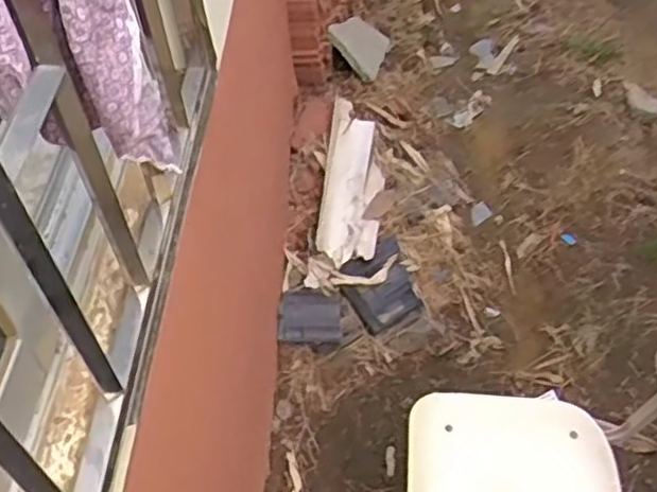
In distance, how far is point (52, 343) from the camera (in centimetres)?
74.0

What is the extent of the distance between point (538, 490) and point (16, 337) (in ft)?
3.119

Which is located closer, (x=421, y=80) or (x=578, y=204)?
(x=578, y=204)

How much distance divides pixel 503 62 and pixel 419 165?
24.79 inches

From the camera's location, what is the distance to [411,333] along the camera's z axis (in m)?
1.920

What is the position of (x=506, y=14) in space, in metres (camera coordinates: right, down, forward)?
(0.687, -0.894, 2.773)

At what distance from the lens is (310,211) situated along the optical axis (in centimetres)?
204.5

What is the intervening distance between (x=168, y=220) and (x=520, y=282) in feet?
4.452

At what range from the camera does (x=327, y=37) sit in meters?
2.290

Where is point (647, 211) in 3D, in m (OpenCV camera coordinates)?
(0.926, -0.100, 2.073)

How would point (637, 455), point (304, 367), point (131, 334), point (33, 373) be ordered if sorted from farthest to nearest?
1. point (304, 367)
2. point (637, 455)
3. point (131, 334)
4. point (33, 373)

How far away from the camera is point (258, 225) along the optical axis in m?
1.920

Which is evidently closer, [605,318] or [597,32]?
[605,318]

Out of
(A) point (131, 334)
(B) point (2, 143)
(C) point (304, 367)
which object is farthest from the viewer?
(C) point (304, 367)

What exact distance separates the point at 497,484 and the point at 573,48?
6.187ft

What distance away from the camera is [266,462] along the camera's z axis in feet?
5.469

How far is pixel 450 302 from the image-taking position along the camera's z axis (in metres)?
1.955

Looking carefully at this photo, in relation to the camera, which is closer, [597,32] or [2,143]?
[2,143]

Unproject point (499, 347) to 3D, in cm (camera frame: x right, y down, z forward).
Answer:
(44.3, 26.3, 186.5)

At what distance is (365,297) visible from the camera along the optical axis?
6.243ft

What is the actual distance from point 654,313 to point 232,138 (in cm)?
117.6

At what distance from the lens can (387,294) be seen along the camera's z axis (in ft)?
6.280

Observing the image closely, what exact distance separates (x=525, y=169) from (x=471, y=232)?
0.840ft
